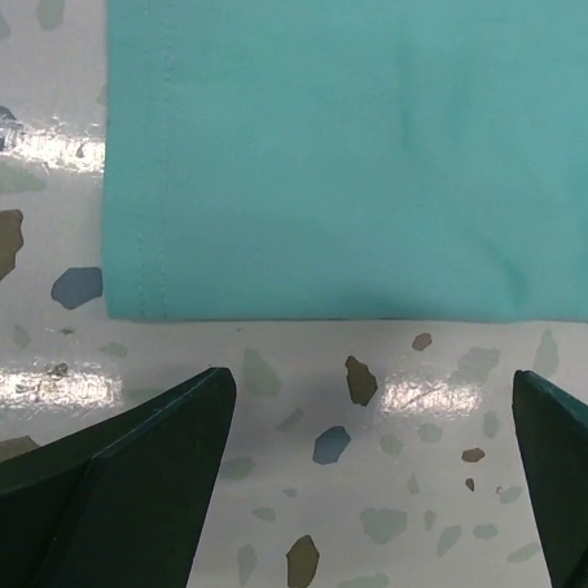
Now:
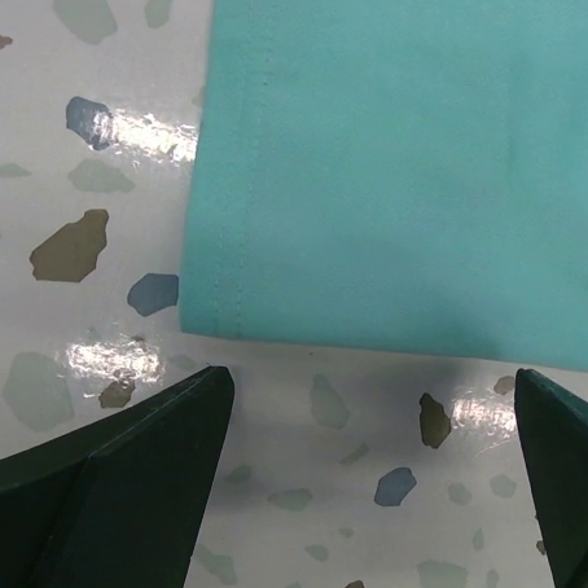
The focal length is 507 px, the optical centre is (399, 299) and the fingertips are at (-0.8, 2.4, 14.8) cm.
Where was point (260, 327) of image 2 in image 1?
[186, 308]
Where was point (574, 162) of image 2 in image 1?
[462, 136]
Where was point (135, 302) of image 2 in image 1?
[59, 296]
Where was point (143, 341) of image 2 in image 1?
[71, 333]
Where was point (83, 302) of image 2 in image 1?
[6, 301]
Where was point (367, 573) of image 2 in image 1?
[313, 527]
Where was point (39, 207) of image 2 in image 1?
out of view
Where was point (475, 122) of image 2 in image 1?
[370, 105]
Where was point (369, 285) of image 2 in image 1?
[288, 261]
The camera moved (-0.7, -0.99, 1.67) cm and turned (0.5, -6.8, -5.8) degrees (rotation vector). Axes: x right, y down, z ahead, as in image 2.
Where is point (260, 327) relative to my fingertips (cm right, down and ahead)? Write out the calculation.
In image 1: (186, 308)
Lens distortion: small
With the camera's turn undone = (186, 308) rotated by (-0.5, 6.8, 5.8) degrees = (254, 294)
Shift in y = 294 - 327 = -33 px
Pixels from centre = 294 - 299 = -5 px
Depth = (focal length × move down - pixels from centre × move ahead) / shift = (507 × (-0.99) - (-5) × 1.67) / (-33) = (-501.93 - (-8.35)) / (-33) = -493.58 / (-33) = 15.0 cm
Right of the camera = (x - centre x) × depth / focal length = (260 - 399) × 15.0 / 507 = -4.1 cm
Down from the camera = (y - centre y) × depth / focal length = (327 - 299) × 15.0 / 507 = 0.8 cm
From the fingertips = (right, down, depth) - fingertips = (-4.1, 0.8, 15.0) - (-0.8, 2.4, 14.8) = (-3.3, -1.6, 0.2) cm
Is that point where the fingertips would close? maybe
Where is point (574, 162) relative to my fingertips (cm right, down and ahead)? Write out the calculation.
In image 1: (462, 136)
Lens distortion: small
With the camera's turn undone = (462, 136) rotated by (-0.5, 6.8, 5.8) degrees = (540, 147)
Shift in x = 540 - 574 = -34 px
Pixels from centre = 540 - 399 = 141 px
Depth = (focal length × move right - pixels from centre × move ahead) / shift = (507 × (-0.7) - 141 × 1.67) / (-34) = (-354.9 - 235.47) / (-34) = -590.37 / (-34) = 17.4 cm
Right of the camera = (x - centre x) × depth / focal length = (574 - 399) × 17.4 / 507 = 6.0 cm
Down from the camera = (y - centre y) × depth / focal length = (162 - 299) × 17.4 / 507 = -4.7 cm
From the fingertips = (right, down, depth) - fingertips = (6.0, -4.7, 17.4) - (-0.8, 2.4, 14.8) = (6.8, -7.1, 2.6) cm
Is that point where the fingertips would close? no
